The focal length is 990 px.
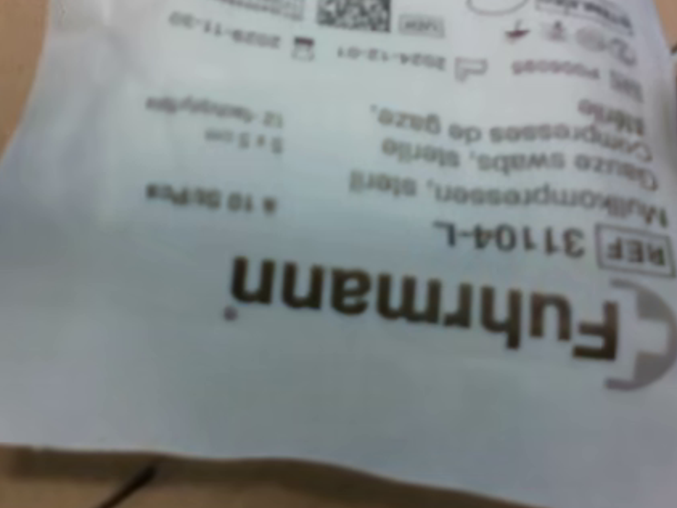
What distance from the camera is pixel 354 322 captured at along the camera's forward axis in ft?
0.298

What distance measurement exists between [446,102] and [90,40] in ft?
0.123

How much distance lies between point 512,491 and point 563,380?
0.036ft

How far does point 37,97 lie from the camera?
9.8cm

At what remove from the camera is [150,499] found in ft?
0.338

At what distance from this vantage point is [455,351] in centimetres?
9.2

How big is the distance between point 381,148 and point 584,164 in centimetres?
2.0

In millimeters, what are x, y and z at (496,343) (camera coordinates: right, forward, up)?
(14, 92, -8)

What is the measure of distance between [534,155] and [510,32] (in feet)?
0.054

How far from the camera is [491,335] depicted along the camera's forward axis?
9.2cm

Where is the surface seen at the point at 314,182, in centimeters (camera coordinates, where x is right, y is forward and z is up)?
(-0.2, 9.4, 0.7)

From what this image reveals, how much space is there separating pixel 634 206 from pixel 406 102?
2.5 centimetres

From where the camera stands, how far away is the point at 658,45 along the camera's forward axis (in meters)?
0.114

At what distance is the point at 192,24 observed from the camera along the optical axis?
4.06 inches

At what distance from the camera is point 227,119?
9.7cm

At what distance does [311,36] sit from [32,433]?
0.049 m

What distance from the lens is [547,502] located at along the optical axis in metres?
0.092

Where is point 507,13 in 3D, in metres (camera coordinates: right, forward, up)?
(0.018, 0.109, 0.026)
